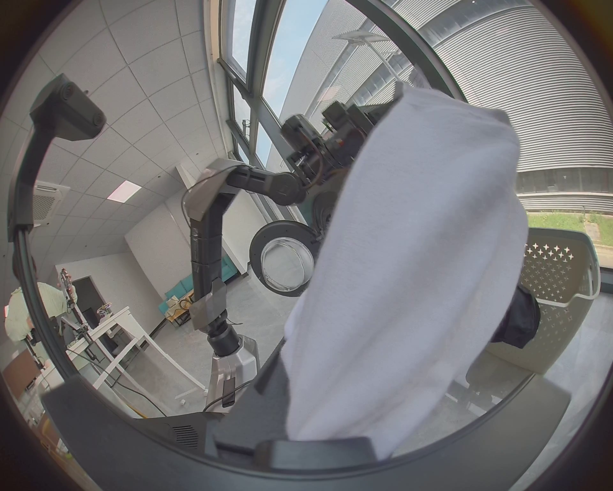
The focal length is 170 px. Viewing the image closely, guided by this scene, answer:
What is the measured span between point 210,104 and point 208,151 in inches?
62.98

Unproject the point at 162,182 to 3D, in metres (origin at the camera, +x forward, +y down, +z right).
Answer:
(3.193, -1.557, -3.558)

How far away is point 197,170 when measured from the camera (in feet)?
12.682

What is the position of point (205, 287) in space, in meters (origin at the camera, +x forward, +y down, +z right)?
(0.349, 0.099, -0.235)

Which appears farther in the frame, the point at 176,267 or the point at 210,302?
the point at 176,267

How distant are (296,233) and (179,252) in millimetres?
4979

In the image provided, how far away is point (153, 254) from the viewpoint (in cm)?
390.1

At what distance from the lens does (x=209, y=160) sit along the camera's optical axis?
3.760m

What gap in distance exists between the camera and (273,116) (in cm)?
153.5

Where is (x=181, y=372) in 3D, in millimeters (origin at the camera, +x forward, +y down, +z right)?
(762, 841, -818)

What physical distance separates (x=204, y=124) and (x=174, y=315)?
399.8 cm

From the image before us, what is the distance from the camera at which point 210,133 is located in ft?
9.324

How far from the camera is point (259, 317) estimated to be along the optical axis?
1.574 m

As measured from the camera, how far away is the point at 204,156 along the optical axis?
3509 mm

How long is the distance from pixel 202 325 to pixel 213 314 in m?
0.048

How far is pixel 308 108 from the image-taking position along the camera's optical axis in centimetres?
114.0

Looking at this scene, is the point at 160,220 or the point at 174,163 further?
the point at 160,220

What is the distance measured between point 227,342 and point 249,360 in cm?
7.8

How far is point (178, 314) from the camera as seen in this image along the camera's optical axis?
2.905 metres

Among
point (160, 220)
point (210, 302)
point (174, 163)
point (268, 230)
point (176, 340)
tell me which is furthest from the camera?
point (160, 220)

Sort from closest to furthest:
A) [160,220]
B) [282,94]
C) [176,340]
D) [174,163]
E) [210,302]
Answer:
1. [210,302]
2. [282,94]
3. [176,340]
4. [174,163]
5. [160,220]

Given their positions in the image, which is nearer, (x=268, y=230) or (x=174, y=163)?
(x=268, y=230)

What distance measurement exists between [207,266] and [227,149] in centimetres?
485.2
